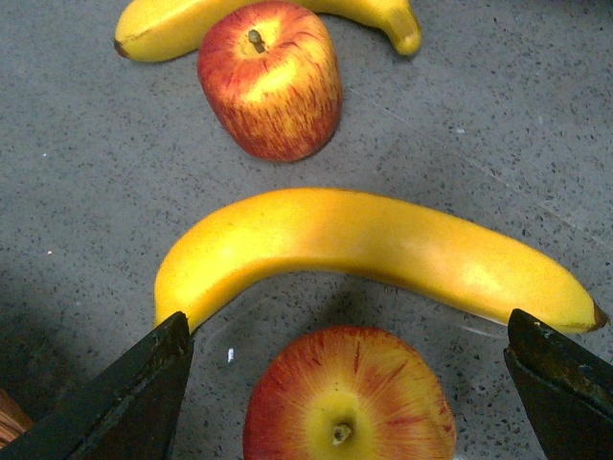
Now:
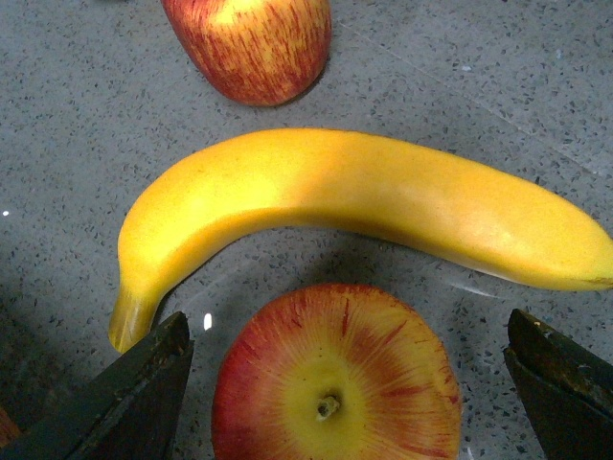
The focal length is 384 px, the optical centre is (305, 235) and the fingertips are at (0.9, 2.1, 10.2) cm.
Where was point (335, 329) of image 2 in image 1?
[349, 367]
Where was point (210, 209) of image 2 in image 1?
[238, 257]
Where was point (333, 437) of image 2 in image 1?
[347, 458]
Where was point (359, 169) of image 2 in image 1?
[367, 226]
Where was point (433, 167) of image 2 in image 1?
[431, 225]
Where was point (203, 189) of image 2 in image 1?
[232, 240]
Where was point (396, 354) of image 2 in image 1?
[398, 389]
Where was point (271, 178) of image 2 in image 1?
[291, 232]
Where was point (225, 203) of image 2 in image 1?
[251, 252]
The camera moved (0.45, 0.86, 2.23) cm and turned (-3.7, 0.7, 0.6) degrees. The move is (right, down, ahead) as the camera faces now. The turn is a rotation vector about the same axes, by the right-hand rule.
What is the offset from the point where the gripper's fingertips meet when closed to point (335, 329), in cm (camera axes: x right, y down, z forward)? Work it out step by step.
Same point in image 1: (349, 367)
Lens distortion: small, but the parallax is too slight for a reliable depth
Depth by eye ≈ 9.2 cm
Right of the camera = (x - centre x) * depth / focal length = (335 - 305) * 9.2 / 384 = 0.7 cm
Down from the camera = (y - centre y) * depth / focal length = (329 - 235) * 9.2 / 384 = 2.3 cm
Offset = (right, down, depth) - fingertips = (0.7, 2.3, 9.2) - (0.9, 2.1, 10.2) = (-0.2, 0.2, -1.0) cm
Between the fingers? yes
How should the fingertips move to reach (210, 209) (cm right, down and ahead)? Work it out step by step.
Same point in image 1: (238, 257)
Lens distortion: small
Corrected for the turn = (238, 257) rotated by (3.7, -0.7, -0.6) degrees = (233, 233)
Disparity in y = 233 - 209 = 24 px
Pixels from centre = 233 - 235 = -2 px
Depth = (focal length * move down - pixels from centre * move ahead) / disparity = (384 * 0.86 - (-2) * 2.23) / 24 = (330.24 - (-4.46)) / 24 = 334.7 / 24 = 13.9 cm
Right of the camera = (x - centre x) * depth / focal length = (210 - 305) * 13.9 / 384 = -3.4 cm
Down from the camera = (y - centre y) * depth / focal length = (209 - 235) * 13.9 / 384 = -0.9 cm
Offset = (right, down, depth) - fingertips = (-3.4, -0.9, 13.9) - (0.9, 2.1, 10.2) = (-4.3, -3.0, 3.7) cm
Between the fingers? no
